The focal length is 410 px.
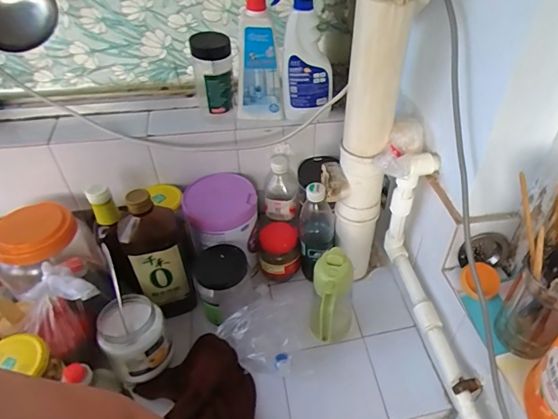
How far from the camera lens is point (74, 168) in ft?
2.459

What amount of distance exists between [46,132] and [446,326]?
0.720 m

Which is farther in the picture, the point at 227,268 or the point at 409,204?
the point at 227,268

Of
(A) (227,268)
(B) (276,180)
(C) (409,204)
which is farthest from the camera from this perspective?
(B) (276,180)

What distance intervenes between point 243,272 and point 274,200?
167 millimetres

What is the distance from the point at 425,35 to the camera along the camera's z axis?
1.957ft

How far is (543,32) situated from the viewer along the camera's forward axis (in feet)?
1.297

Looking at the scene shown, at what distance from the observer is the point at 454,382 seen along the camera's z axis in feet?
1.787

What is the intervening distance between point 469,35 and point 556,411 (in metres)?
0.434

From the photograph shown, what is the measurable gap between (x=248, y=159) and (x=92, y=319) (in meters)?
0.357

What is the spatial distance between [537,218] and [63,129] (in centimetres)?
75.2

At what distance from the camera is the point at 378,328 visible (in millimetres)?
750

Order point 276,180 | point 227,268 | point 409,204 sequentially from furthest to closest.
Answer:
1. point 276,180
2. point 227,268
3. point 409,204

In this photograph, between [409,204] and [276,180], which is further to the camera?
[276,180]

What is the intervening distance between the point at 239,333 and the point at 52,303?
0.270 m

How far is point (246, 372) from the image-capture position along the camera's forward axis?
2.289 ft

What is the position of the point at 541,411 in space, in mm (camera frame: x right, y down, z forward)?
(284, 219, 416)

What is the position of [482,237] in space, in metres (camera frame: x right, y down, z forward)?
(0.292, 0.040, 0.557)

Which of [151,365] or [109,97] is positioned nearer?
[151,365]

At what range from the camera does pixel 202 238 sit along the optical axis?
74.5cm

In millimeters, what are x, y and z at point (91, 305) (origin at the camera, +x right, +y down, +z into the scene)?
(-278, 144, 671)

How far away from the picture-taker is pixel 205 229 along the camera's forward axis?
0.735m

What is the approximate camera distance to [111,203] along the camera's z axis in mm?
713
